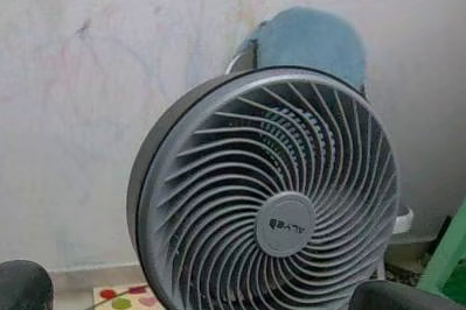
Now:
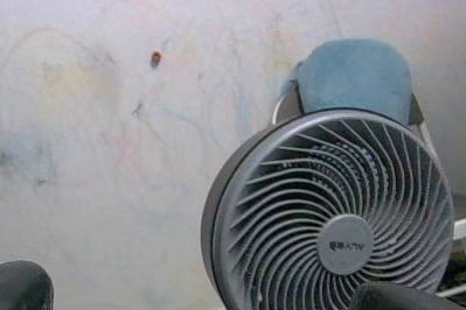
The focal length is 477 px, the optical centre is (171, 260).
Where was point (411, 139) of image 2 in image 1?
[376, 122]
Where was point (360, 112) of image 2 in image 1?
[331, 79]
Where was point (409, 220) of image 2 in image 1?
[354, 210]
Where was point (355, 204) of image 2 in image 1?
[304, 182]
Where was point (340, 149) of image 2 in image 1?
[302, 117]
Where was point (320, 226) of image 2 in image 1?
[263, 199]
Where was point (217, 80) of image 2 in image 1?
[175, 19]
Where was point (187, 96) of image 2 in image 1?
[140, 27]
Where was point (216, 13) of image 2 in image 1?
out of view
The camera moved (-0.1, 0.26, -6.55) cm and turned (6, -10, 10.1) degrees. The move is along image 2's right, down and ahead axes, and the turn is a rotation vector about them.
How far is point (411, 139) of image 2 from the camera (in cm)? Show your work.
In image 1: (376, 122)
Lens distortion: small
Without the rotation = (376, 122) rotated by (-6, 10, -10.1) degrees = (449, 122)
Disparity in x = 449 - 411 = 38 px
Pixels from centre = 449 - 171 = 278 px
Depth = (focal length * move right - pixels from centre * move ahead) / disparity = (477 * (-0.1) - 278 * (-6.55)) / 38 = (-47.7 - (-1820.9)) / 38 = 1773.2 / 38 = 46.7 cm
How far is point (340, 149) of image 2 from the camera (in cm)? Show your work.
In image 1: (302, 117)
Lens distortion: small
Without the rotation = (302, 117) rotated by (-6, 10, -10.1) degrees = (367, 134)
Disparity in x = 367 - 340 = 27 px
Pixels from centre = 367 - 171 = 196 px
Depth = (focal length * move right - pixels from centre * move ahead) / disparity = (477 * (-0.1) - 196 * (-6.55)) / 27 = (-47.7 - (-1283.8)) / 27 = 1236.1 / 27 = 45.8 cm
